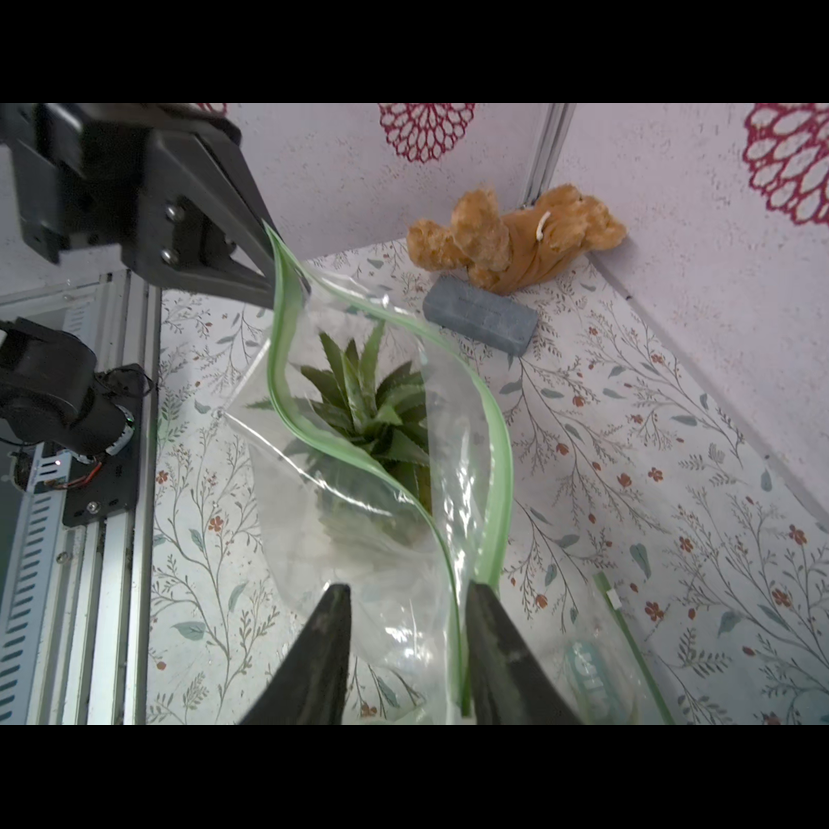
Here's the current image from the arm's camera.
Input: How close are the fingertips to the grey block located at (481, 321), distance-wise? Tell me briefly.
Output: Estimated at 44.5cm.
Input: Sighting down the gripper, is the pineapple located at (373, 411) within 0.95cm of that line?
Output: no
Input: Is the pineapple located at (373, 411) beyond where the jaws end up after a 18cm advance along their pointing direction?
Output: no
